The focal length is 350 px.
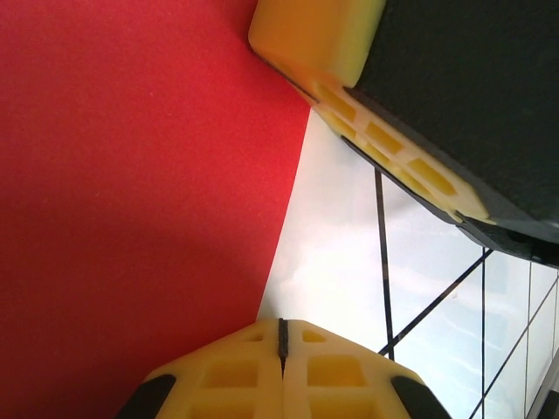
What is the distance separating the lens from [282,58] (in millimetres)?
67

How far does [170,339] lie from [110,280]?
0.020 m

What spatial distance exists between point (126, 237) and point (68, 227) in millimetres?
10

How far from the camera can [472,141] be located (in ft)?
0.156

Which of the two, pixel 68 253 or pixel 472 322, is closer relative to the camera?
pixel 68 253

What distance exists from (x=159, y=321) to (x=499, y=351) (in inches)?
10.03

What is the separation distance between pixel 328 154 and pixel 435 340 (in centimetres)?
11.9

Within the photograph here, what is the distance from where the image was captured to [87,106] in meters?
0.061

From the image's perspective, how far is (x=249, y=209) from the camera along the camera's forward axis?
8.7 cm

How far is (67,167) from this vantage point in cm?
6.0

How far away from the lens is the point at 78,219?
6.2cm

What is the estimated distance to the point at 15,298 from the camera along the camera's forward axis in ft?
0.189

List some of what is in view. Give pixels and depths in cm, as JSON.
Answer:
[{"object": "red paper", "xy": [132, 175], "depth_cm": 6.8}]

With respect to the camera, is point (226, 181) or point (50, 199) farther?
point (226, 181)

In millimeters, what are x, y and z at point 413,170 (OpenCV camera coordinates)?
(27, -8, 68)

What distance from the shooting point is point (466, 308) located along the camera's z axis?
191 millimetres

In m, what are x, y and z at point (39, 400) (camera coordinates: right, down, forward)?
(-0.043, 0.034, 0.062)

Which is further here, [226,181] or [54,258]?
[226,181]
